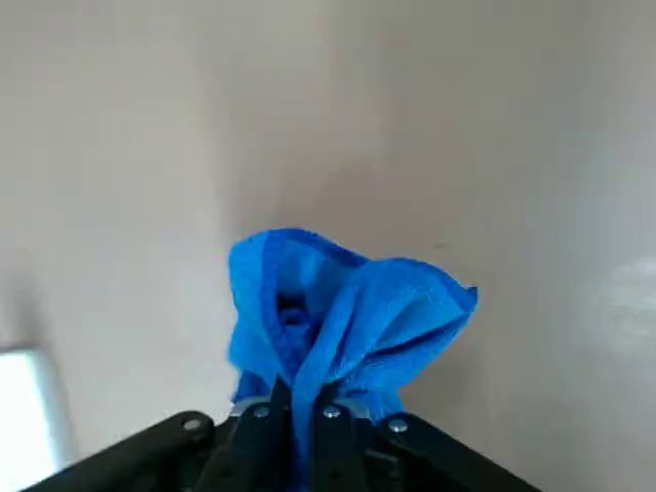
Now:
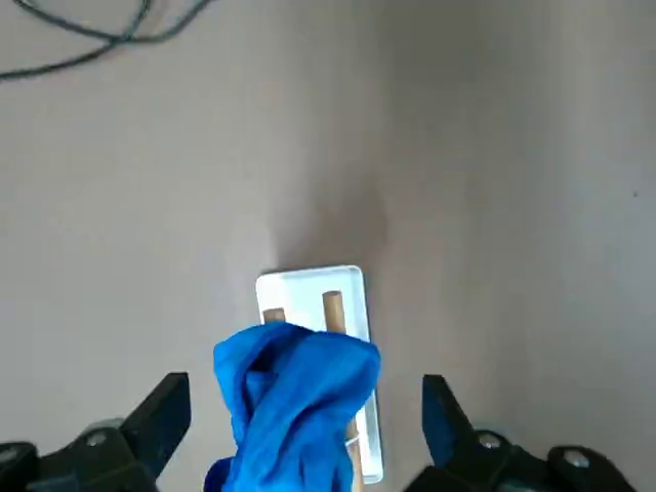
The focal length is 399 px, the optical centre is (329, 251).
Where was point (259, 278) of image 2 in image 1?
out of view
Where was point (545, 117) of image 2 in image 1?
[306, 122]
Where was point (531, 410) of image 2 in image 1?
out of view
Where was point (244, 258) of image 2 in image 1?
out of view
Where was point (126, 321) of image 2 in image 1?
out of view
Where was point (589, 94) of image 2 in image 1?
[370, 89]
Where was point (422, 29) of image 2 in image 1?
out of view
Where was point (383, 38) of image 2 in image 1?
out of view
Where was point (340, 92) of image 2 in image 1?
out of view
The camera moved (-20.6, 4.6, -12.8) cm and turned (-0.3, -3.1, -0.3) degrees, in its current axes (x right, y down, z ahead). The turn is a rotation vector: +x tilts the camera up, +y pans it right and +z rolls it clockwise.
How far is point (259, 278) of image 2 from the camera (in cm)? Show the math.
In image 1: out of view, so can't triangulate
Estimated depth ≈ 40.3 cm
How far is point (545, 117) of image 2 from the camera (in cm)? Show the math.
In image 1: (306, 122)
Lens distortion: small
With the camera's turn undone = (306, 122) rotated by (0.3, 3.1, 0.3) degrees = (328, 120)
Parallax in x = 328 − 545 = -217 px
Pixels from centre = 328 − 329 = -1 px
Depth = (focal length × move right − pixels from centre × move ahead) ÷ parallax = (399 × (-20.6) − (-1) × (-12.8)) ÷ (-217) = (-8219.4 − 12.8) ÷ (-217) = -8232.2 ÷ (-217) = 37.9 cm
